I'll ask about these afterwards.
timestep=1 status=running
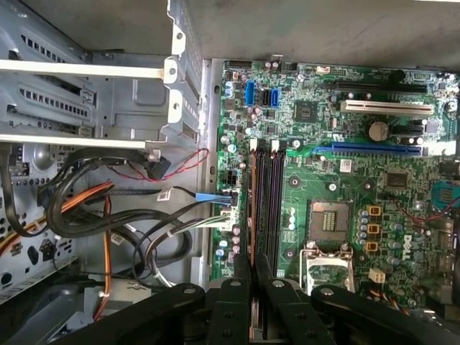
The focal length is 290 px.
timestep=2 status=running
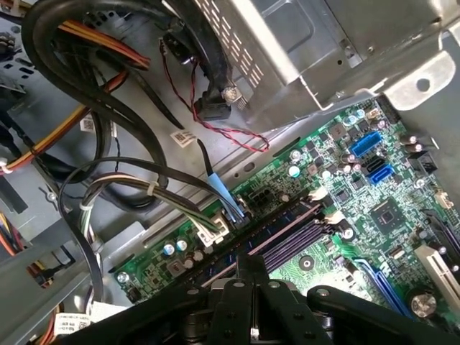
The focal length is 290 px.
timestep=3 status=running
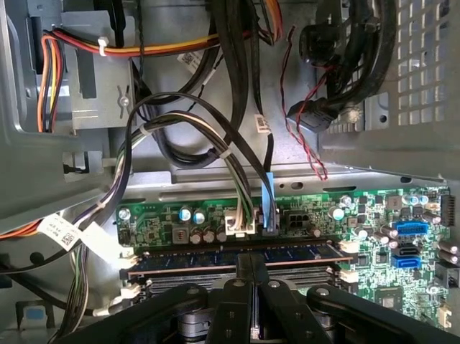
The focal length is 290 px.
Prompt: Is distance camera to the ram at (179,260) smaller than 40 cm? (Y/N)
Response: Y

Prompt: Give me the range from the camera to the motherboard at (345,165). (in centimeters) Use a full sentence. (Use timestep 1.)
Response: From the lens, the motherboard at (345,165) is about 28.8 cm away.

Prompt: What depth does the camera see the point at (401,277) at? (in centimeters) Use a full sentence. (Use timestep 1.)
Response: The distance from the camera to the point at (401,277) is 29.2 cm.

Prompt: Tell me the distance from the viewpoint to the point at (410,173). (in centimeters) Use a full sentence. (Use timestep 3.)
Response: Measured from the camera, the point at (410,173) is 11.1 cm away.

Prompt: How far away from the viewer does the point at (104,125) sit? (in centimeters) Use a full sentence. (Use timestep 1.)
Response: The z-distance from the camera to the point at (104,125) is 30.1 cm.

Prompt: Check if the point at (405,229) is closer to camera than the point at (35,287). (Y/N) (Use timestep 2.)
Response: N

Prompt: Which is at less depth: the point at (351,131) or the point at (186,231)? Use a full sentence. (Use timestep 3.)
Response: Of the two, the point at (351,131) and the point at (186,231), the one nearest the camera is the point at (351,131).

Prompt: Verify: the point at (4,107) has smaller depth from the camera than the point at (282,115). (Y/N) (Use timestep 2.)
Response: N

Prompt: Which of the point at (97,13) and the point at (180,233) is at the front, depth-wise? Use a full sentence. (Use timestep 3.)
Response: Comparing the point at (97,13) with the point at (180,233), the nearer to the camera is the point at (97,13).

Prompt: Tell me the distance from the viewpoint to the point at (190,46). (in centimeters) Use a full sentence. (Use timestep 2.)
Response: The picture puts the point at (190,46) at a depth of 13.0 cm.

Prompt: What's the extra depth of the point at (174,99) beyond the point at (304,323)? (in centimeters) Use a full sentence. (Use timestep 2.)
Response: From the viewpoint, the point at (174,99) is farther than the point at (304,323) by approximately 12.9 cm.

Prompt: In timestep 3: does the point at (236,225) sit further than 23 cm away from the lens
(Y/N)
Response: N

